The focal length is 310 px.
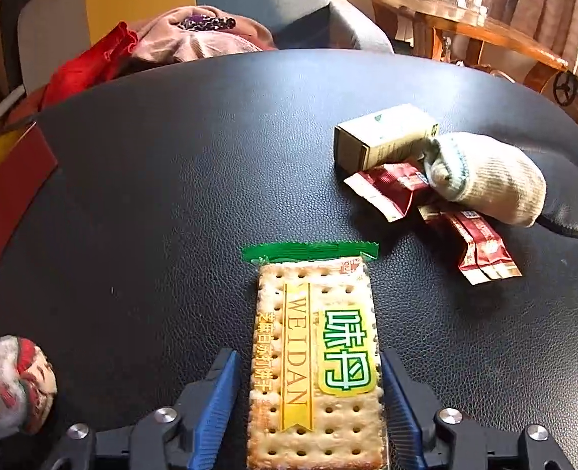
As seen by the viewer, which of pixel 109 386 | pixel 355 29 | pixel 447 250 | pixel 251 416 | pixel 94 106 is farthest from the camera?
pixel 355 29

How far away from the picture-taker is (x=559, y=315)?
0.413ft

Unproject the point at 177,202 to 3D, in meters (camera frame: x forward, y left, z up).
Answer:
(0.191, 0.072, 0.022)

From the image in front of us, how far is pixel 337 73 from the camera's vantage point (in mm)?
310

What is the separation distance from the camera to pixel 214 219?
17.9cm

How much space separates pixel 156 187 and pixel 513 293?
0.776 ft

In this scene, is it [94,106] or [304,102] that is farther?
[94,106]

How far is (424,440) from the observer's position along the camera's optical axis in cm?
6.1

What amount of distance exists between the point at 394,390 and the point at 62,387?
0.16 metres

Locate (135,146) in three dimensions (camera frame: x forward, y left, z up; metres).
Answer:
(0.242, 0.135, 0.081)

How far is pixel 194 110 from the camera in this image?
0.889 feet

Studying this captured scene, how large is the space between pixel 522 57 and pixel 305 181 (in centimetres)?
144.6

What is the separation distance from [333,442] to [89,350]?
0.426 feet

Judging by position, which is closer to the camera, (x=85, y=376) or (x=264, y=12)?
(x=85, y=376)

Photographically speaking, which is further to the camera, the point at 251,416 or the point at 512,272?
the point at 512,272

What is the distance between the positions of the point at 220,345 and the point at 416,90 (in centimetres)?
30.9

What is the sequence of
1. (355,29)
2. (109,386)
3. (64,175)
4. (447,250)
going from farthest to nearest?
(355,29) → (64,175) → (447,250) → (109,386)

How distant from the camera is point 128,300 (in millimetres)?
148

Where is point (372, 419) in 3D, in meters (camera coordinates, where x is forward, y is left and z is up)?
(0.085, -0.027, -0.059)

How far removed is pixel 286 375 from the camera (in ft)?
0.32

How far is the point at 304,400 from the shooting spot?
0.300 ft

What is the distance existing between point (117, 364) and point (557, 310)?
246 millimetres

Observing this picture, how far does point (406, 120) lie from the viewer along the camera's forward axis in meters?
0.19
